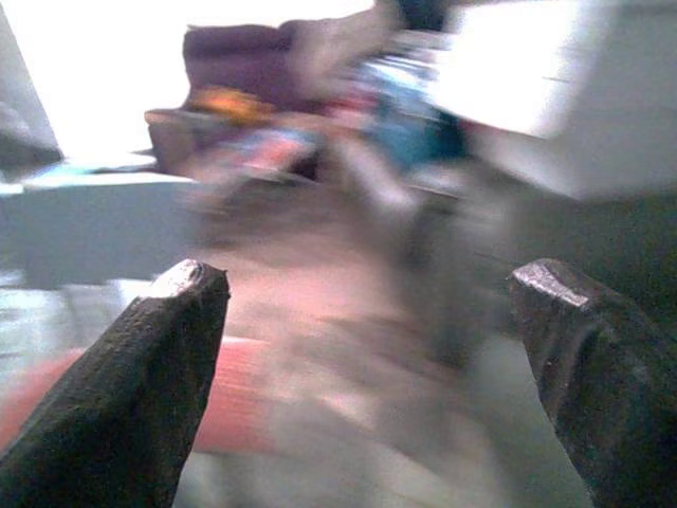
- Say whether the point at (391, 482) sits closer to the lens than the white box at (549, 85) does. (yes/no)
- no
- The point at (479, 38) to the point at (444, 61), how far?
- about 11.8 centimeters
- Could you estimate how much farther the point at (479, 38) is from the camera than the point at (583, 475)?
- about 73.2 centimeters
